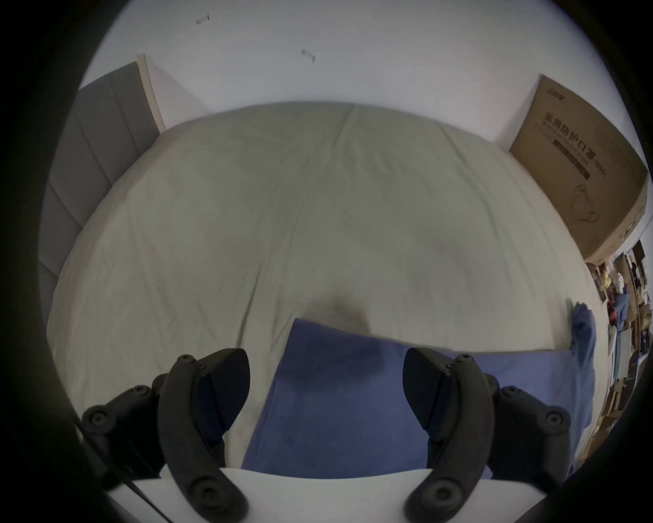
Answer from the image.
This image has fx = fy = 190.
**Question:** dist the surface at (x=216, y=146) to the surface at (x=480, y=322)? [m] Number only.
**Answer:** 0.656

**Question:** What's the length of the vector from the surface at (x=393, y=211) to the surface at (x=311, y=224)? [m] Number only.
**Answer:** 0.117

**Question:** How far away does the surface at (x=216, y=146) sit from the point where this was shot? [m] Number only.
**Answer:** 0.411

**Question:** Are the camera and the surface at (x=377, y=161) separated by more than 0.8 metres? (Y/N)
**Answer:** N

**Question:** depth of the surface at (x=311, y=224)
[m] Number only.
**Answer:** 0.228

